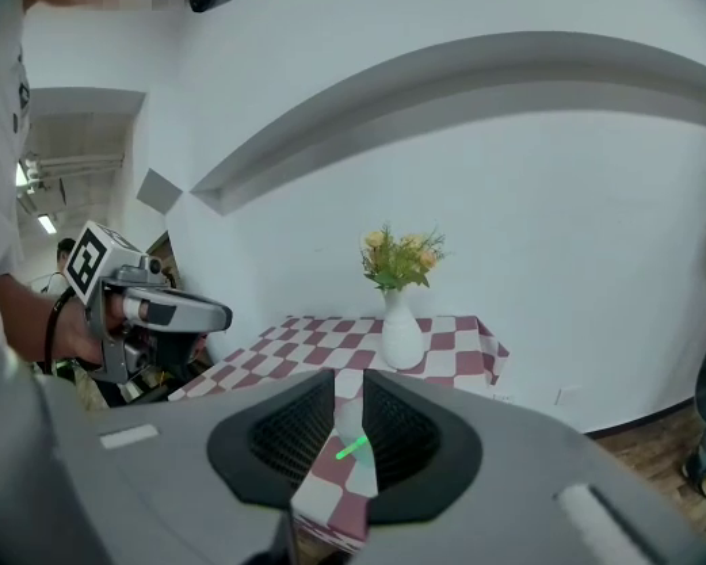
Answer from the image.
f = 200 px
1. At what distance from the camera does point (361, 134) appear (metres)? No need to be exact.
0.56 m.
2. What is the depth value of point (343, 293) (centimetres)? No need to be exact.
79 cm.
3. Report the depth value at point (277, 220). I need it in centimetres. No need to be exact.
82 cm.
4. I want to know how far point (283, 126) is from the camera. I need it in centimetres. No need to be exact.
55 cm.
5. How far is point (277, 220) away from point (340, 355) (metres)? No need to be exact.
0.61 m.
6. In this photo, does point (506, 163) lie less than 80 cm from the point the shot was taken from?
Yes.
